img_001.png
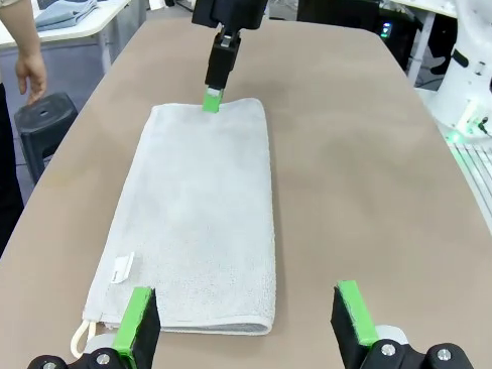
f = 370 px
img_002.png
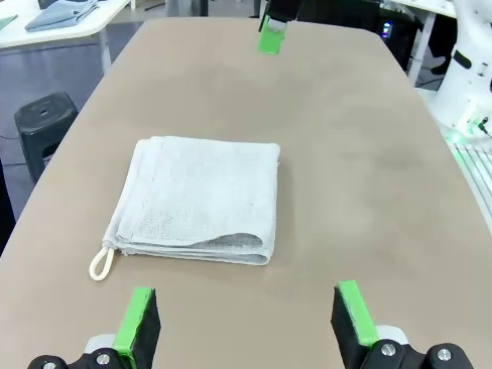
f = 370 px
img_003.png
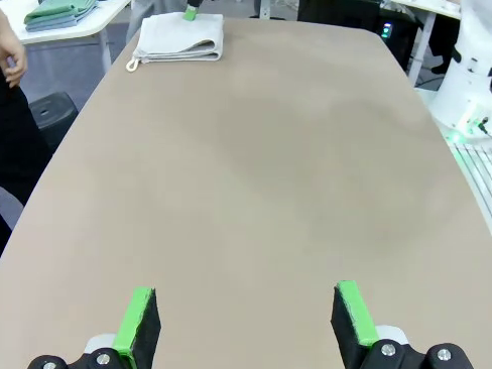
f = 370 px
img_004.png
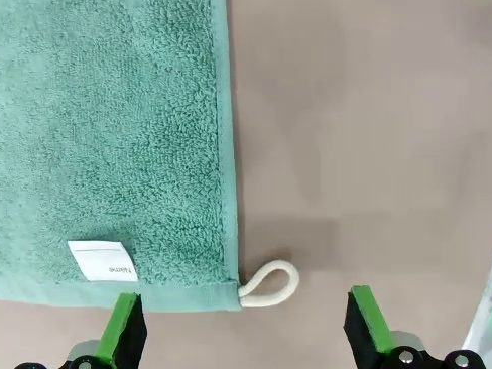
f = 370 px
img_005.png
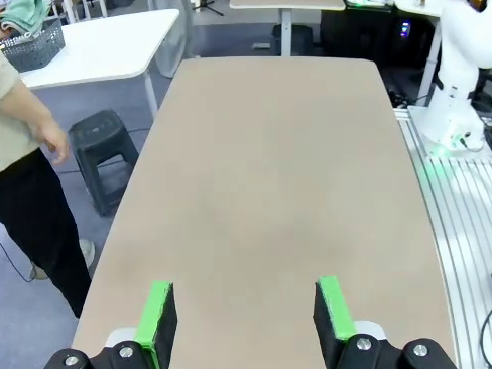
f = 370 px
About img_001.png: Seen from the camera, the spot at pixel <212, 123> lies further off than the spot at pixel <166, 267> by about 6.9 inches.
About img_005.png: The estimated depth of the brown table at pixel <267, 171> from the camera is 29.2 inches.
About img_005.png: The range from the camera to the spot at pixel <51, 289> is 61.3 inches.
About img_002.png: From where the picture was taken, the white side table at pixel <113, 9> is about 38.0 inches away.
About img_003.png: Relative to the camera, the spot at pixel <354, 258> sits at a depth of 14.7 inches.
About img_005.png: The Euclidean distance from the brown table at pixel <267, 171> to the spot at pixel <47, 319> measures 53.6 inches.
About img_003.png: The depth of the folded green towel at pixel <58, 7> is 32.7 inches.
